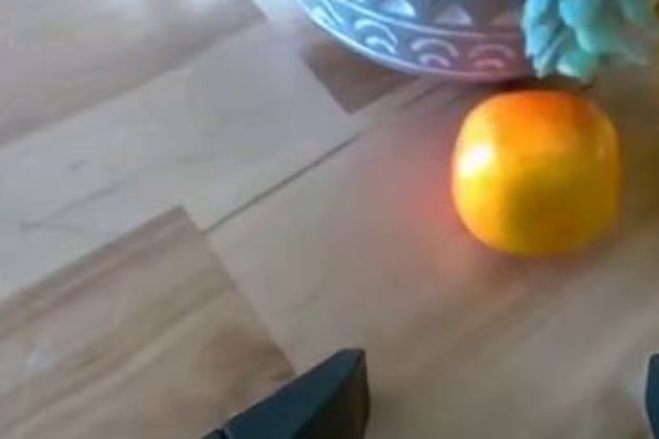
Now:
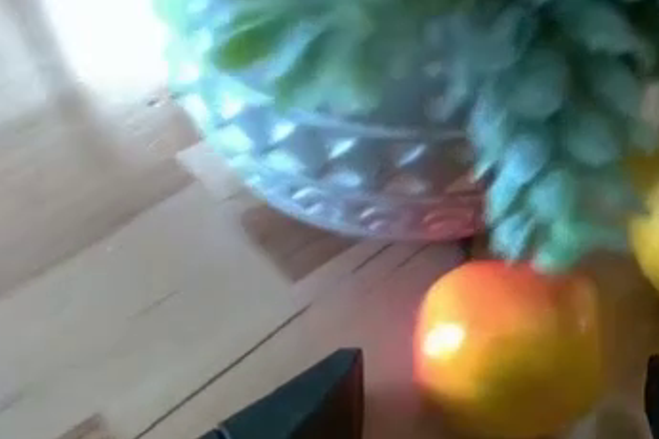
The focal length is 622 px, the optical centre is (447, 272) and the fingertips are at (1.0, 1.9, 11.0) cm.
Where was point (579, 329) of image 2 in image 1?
[597, 156]
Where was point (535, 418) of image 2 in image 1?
[555, 231]
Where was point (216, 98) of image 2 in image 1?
out of view
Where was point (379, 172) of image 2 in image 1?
[432, 2]
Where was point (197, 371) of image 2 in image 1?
[265, 178]
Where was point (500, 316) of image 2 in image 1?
[525, 136]
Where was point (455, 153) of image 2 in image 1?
out of view
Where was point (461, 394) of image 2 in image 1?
[488, 206]
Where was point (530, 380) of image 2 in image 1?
[549, 198]
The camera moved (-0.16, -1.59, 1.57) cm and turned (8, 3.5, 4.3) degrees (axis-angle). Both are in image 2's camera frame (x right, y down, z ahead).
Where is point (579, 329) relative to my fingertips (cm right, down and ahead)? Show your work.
Match in image 1: (597, 156)
Lens distortion: small
With the camera's turn undone = (597, 156) rotated by (-8, -3.5, -4.3) degrees = (550, 236)
Shift in y = 236 − 329 = -93 px
Pixels from centre = 236 − 272 = -36 px
Depth = (focal length × move down − pixels from centre × move ahead) / shift = (622 × (-1.59) − (-36) × 1.57) / (-93) = (-988.98 − (-56.52)) / (-93) = -932.46 / (-93) = 10.0 cm
Right of the camera = (x − centre x) × depth / focal length = (579 − 447) × 10.0 / 622 = 2.1 cm
Down from the camera = (y − centre y) × depth / focal length = (329 − 272) × 10.0 / 622 = 0.9 cm
Offset = (right, down, depth) − fingertips = (2.1, 0.9, 10.0) − (1.0, 1.9, 11.0) = (1.1, -1.0, -1.0) cm
Between the fingers? maybe
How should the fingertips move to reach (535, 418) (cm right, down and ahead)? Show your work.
Match in image 1: (555, 231)
Lens distortion: small
With the camera's turn undone = (555, 231) rotated by (-8, -3.5, -4.3) degrees = (516, 311)
Shift in y = 311 − 418 = -107 px
Pixels from centre = 311 − 272 = 39 px
Depth = (focal length × move down − pixels from centre × move ahead) / shift = (622 × (-1.59) − 39 × 1.57) / (-107) = (-988.98 − 61.23) / (-107) = -1050.21 / (-107) = 9.8 cm
Right of the camera = (x − centre x) × depth / focal length = (535 − 447) × 9.8 / 622 = 1.4 cm
Down from the camera = (y − centre y) × depth / focal length = (418 − 272) × 9.8 / 622 = 2.3 cm
Offset = (right, down, depth) − fingertips = (1.4, 2.3, 9.8) − (1.0, 1.9, 11.0) = (0.4, 0.4, -1.2) cm
Between the fingers? yes
